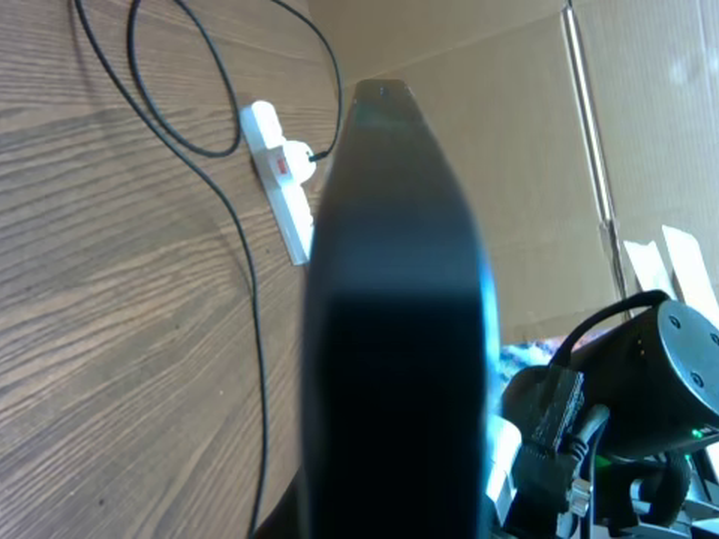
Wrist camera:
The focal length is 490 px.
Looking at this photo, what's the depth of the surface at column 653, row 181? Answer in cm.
86.4cm or so.
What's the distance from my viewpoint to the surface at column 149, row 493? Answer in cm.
Roughly 35.2cm.
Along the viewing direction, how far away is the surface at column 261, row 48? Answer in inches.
About 26.9in.
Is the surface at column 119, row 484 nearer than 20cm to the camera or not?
No
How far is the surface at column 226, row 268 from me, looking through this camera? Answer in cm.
It's about 49.8cm away.
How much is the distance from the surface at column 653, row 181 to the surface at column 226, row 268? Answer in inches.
It's about 30.8in.
